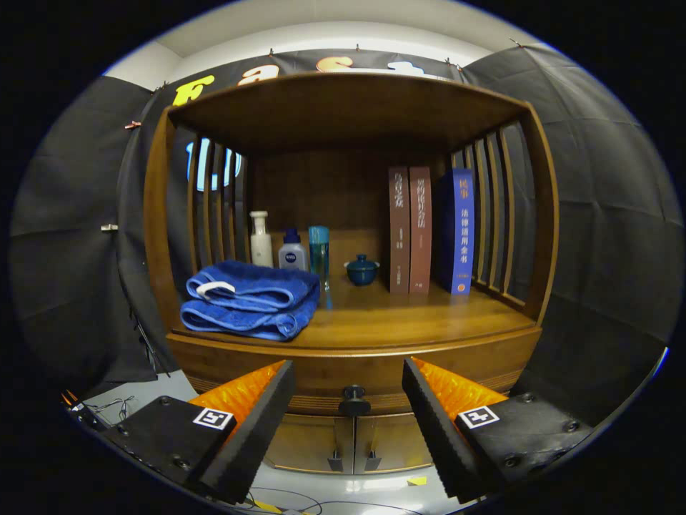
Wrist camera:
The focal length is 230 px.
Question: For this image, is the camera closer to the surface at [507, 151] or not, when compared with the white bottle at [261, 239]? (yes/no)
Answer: yes

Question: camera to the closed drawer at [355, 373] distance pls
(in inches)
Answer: The depth is 9.1 in.

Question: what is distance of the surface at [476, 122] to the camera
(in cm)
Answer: Its depth is about 29.7 cm.

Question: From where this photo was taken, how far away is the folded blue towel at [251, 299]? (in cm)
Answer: It's about 27.7 cm away.

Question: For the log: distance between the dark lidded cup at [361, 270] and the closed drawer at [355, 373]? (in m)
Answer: It comes to 0.264 m.

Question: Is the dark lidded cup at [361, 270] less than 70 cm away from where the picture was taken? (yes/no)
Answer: yes

